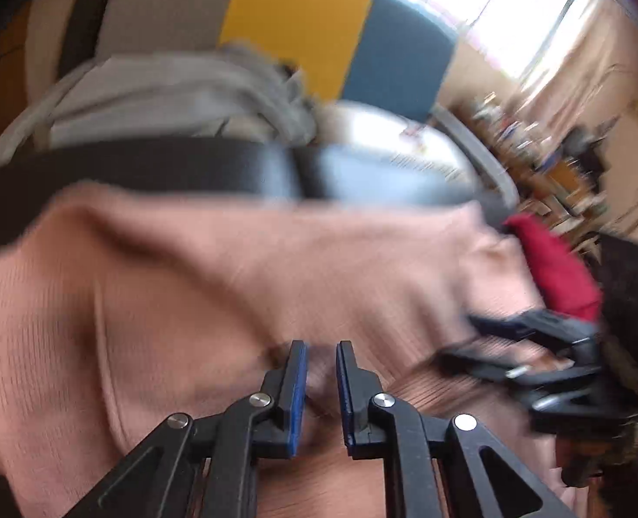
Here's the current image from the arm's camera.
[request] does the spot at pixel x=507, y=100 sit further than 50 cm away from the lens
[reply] yes
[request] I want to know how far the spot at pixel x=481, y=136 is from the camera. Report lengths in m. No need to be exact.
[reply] 1.25 m
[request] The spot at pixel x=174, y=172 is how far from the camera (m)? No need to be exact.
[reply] 0.22 m
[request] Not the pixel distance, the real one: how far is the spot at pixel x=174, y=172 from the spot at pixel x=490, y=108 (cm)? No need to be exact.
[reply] 166 cm
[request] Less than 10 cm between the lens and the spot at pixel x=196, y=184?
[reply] no
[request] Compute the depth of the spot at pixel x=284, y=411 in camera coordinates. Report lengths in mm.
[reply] 73 mm
